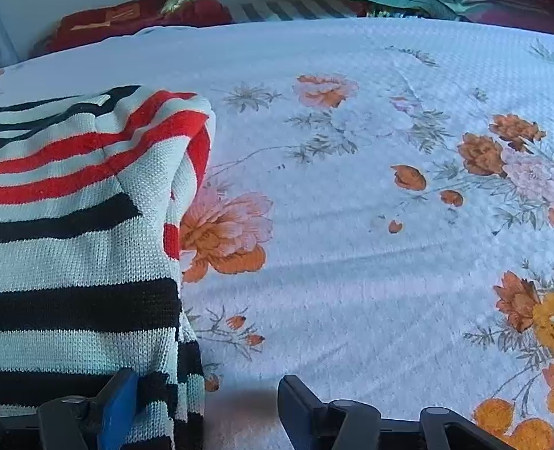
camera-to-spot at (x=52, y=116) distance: 10 inches
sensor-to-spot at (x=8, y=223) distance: 7 inches
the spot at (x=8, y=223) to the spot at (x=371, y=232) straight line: 7 inches
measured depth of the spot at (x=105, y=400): 4 inches
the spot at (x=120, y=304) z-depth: 6 inches
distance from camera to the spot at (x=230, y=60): 16 inches
